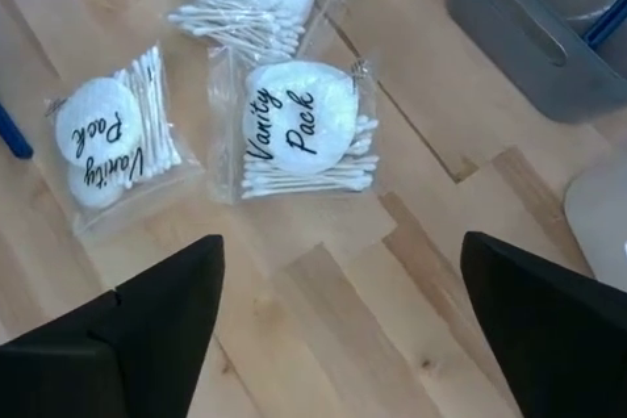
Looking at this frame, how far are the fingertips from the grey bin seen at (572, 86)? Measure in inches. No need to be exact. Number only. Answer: 7
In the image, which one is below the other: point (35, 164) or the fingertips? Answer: The fingertips
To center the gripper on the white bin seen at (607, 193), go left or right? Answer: right
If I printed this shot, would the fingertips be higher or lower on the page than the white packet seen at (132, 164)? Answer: Lower
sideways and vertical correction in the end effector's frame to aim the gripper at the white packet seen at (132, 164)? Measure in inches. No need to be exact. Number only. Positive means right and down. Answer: [-5, 1]
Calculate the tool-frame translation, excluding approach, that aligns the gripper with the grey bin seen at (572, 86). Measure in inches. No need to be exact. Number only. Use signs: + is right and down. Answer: [5, -1]
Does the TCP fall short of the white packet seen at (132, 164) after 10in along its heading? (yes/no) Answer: No
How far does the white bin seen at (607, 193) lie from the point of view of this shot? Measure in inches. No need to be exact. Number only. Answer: 8
